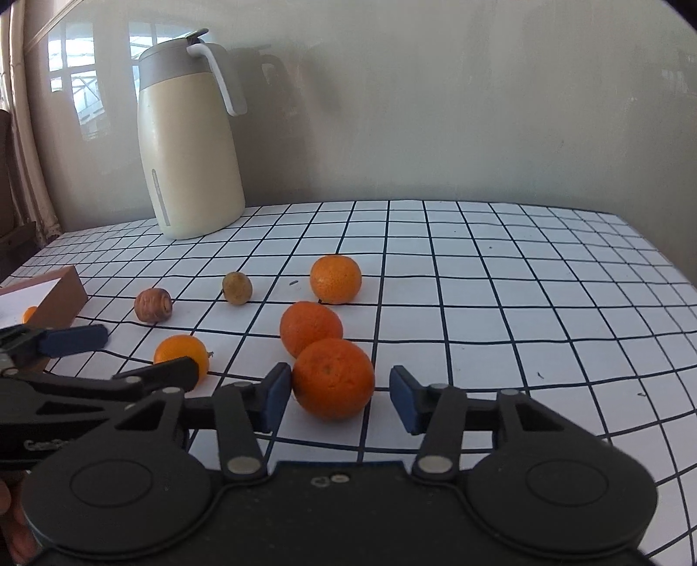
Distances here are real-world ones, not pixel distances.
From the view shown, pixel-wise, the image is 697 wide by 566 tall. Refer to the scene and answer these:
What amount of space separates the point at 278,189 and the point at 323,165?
8.3 cm

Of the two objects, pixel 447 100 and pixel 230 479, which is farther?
pixel 447 100

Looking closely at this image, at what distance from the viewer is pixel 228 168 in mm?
383

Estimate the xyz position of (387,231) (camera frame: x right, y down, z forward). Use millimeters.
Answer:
(52, -72, 351)

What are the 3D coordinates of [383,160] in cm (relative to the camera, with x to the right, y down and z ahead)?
(6.1, -19.5, 43.6)

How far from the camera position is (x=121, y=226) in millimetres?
505

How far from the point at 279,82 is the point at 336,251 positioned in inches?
11.19

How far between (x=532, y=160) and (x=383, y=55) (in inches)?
10.24

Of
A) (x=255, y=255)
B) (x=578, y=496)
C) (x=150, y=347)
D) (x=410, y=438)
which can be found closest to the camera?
(x=578, y=496)

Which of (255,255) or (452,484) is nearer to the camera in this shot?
(452,484)

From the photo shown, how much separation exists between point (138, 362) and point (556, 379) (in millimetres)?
290

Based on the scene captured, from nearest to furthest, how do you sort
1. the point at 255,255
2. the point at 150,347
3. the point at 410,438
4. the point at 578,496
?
the point at 578,496
the point at 410,438
the point at 150,347
the point at 255,255

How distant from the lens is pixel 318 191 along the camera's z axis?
1.566ft

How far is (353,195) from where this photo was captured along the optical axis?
47.2 cm

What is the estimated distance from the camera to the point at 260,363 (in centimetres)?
20.5

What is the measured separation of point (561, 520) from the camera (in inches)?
1.38

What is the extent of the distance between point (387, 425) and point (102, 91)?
72.0cm

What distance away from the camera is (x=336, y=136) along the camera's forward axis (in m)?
0.427

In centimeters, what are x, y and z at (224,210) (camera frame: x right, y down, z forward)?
(-15.2, -11.4, 39.9)

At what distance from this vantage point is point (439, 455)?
0.060 m

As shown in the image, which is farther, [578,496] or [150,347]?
[150,347]

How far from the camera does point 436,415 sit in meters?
0.077

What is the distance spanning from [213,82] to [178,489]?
434mm
